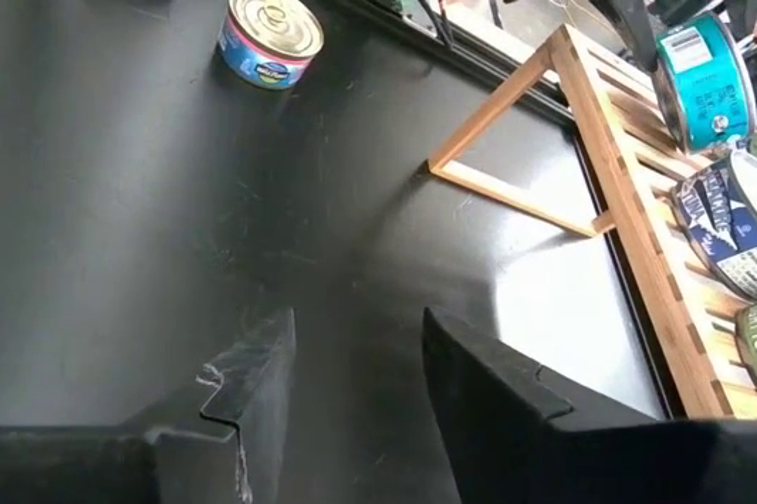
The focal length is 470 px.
Query: Should the operator aim the camera further left or right to frame the teal-and-yellow tin located at (703,87) in the middle?
Result: right
Query: Which side of the green-labelled tin located at (750,321) would you tap to send it away from the middle of the picture, right or left?
Result: left
